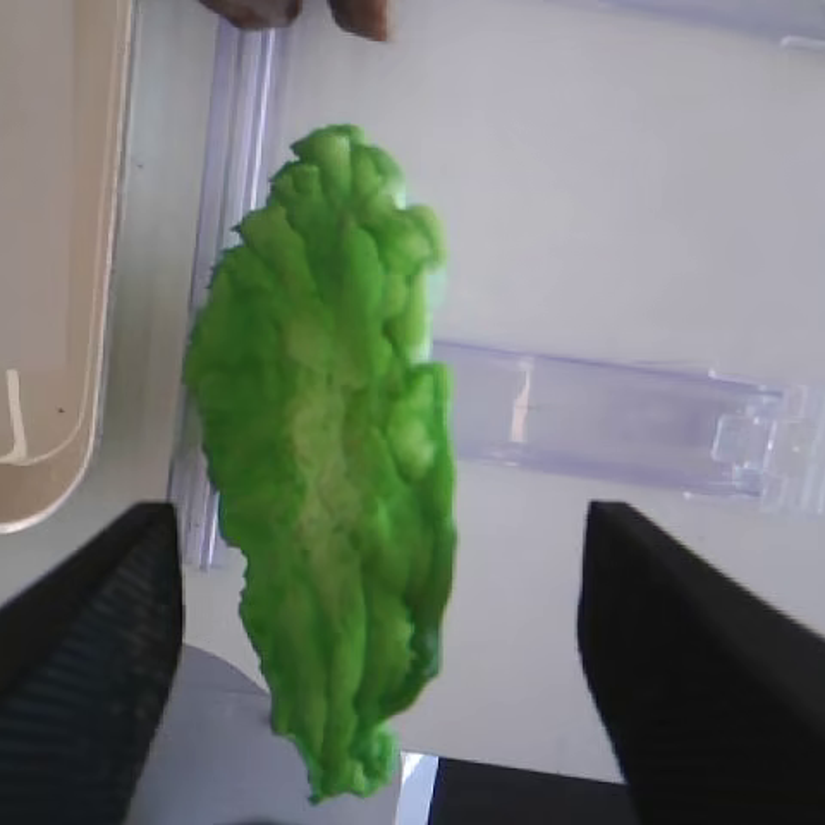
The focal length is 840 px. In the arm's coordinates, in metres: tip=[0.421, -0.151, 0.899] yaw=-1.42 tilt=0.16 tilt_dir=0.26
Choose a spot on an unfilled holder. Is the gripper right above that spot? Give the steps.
Unfilled holder: at (619, 421)
Spot straight below the gripper: (380, 546)
Error right in the image ≈ 0.067 m
Error up in the image ≈ -0.010 m, after correcting for the viewing angle (in raw pixels, the point is above the landing spot)
Image right, in the arm's axes = (cos(yaw), sin(yaw)) = (cos(-1.42), sin(-1.42)) = (0.150, -0.989)
Image up, in the arm's axes = (-sin(yaw), cos(yaw)) = (0.989, 0.150)
Move = error right * image right + error up * image up = 0.067 * (0.150, -0.989) + (-0.010) * (0.989, 0.150) = (0.000, -0.068) m
Goal = tip + move = (0.421, -0.151) + (0.000, -0.068) = (0.421, -0.219) m
Distance to move = sqrt(0.000^2 + (-0.068)^2) = 0.068 m
Lined up (within 0.02 m)? 0.068 >= 0.02, so no
